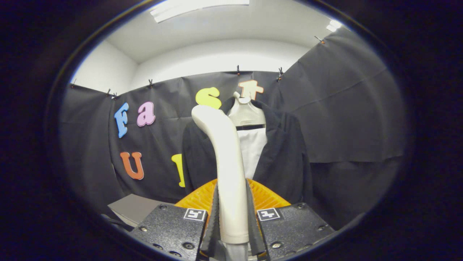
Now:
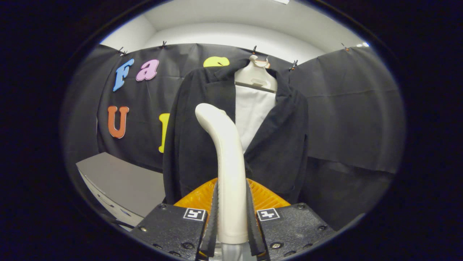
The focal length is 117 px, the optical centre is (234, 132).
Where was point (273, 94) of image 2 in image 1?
[263, 129]
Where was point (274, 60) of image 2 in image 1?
[259, 75]
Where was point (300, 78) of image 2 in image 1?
[289, 88]
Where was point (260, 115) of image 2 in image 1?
[256, 153]
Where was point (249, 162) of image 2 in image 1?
hidden
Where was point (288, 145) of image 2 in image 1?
[288, 170]
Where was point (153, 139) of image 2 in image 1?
[172, 177]
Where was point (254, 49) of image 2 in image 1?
[238, 69]
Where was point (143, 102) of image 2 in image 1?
[152, 145]
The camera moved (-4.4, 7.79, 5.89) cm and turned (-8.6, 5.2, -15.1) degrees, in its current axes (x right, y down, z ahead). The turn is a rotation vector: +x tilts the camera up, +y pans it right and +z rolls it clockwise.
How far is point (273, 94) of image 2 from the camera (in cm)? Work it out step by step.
Match in image 1: (263, 129)
Lens distortion: too large to triangulate
Depth ≈ 29.3 cm
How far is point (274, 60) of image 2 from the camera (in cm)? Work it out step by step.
Match in image 1: (259, 75)
Lens distortion: too large to triangulate
Depth ≈ 79.2 cm
